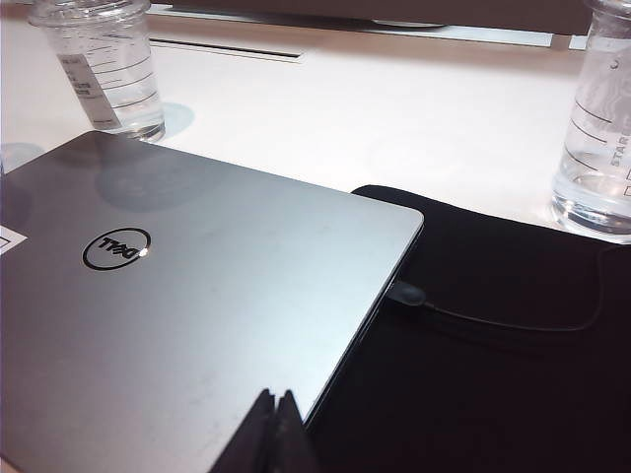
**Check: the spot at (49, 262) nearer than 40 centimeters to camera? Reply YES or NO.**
YES.

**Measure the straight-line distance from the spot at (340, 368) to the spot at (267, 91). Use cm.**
About 39.8 centimeters.

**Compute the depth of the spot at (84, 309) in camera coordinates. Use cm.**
About 23.7 centimeters.

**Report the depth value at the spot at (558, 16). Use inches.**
About 21.9 inches.

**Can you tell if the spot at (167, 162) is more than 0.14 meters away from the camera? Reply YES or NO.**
YES.

